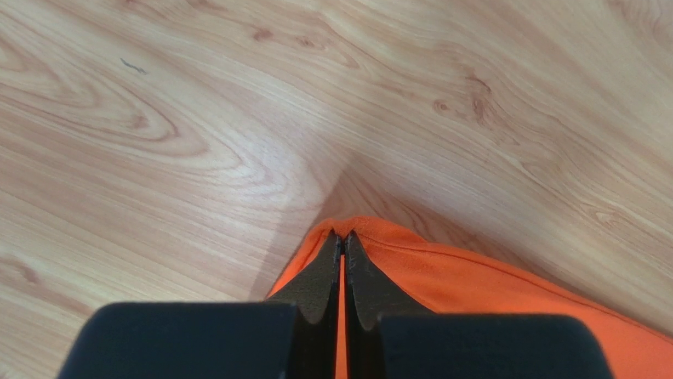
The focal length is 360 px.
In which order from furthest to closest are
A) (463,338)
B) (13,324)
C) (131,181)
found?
(13,324) → (131,181) → (463,338)

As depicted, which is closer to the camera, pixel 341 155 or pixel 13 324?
pixel 341 155

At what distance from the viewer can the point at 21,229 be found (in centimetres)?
20.0

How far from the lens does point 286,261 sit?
205 mm

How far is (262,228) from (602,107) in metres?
0.194

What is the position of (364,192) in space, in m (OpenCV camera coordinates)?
(0.015, 0.002, 0.195)

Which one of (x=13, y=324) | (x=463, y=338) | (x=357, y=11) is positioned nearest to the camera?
(x=463, y=338)

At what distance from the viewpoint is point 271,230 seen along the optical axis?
0.656 ft

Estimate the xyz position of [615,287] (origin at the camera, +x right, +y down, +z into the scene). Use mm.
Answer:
(170, 59, 209)

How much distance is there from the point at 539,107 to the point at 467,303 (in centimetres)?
11.5

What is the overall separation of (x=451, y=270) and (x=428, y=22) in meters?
0.130

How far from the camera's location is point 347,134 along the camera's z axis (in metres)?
0.187

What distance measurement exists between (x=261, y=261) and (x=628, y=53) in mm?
224

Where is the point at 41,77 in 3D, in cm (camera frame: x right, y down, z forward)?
(-14.8, -5.6, 18.0)

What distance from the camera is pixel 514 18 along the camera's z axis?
17.3 centimetres

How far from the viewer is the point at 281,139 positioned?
0.188 meters

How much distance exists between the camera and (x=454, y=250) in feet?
0.653

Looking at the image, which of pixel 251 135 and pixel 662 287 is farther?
pixel 662 287

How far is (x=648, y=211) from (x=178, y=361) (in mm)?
255

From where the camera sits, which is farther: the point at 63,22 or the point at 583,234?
the point at 583,234

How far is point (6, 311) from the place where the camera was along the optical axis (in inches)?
8.34

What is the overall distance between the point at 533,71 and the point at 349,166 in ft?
0.349

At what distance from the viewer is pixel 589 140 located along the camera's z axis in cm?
18.8
